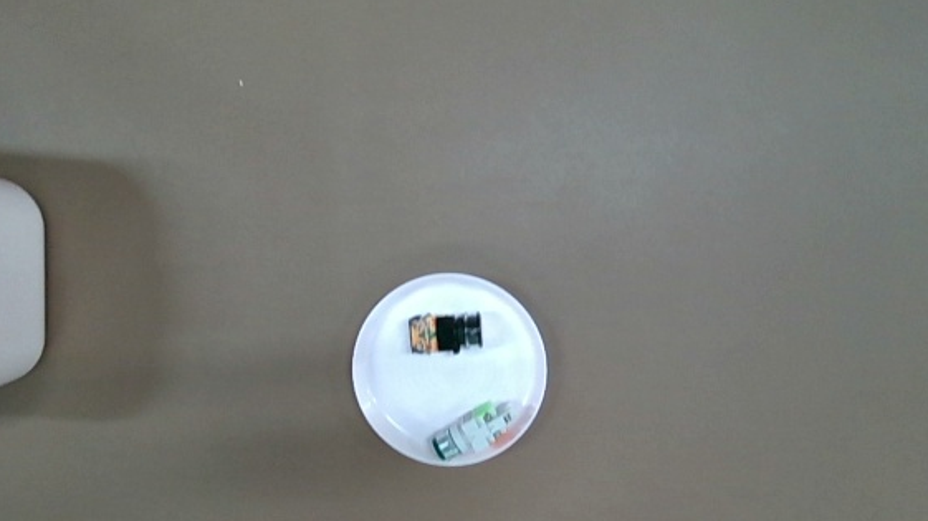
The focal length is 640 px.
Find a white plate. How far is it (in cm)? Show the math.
Pixel: (412, 394)
Edges: (353, 369), (546, 369)
Size in pixels = 546 - 353 = 193 px
Real size ≈ 18.5 cm
Depth = focal length * real size / size in pixels = 640 * 18.5 / 193 = 61.3 cm
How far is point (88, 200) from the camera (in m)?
0.619
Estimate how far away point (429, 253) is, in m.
0.614
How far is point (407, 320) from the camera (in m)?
0.617
